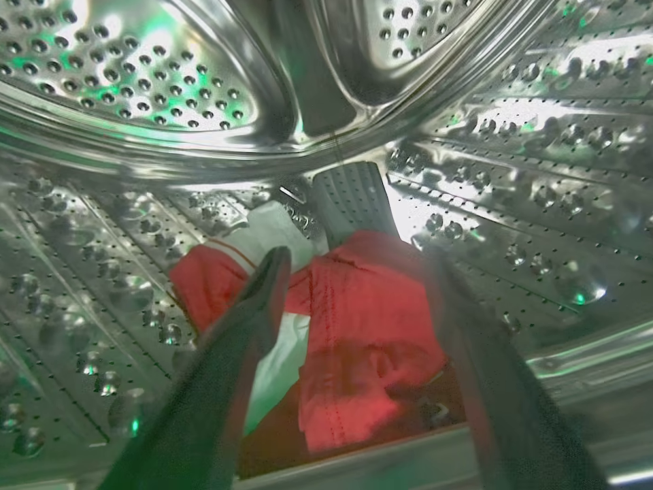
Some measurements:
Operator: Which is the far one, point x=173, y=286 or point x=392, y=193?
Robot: Point x=392, y=193
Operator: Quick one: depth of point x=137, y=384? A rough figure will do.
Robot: 222 mm
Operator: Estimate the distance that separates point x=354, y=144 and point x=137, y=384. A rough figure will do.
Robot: 260 mm
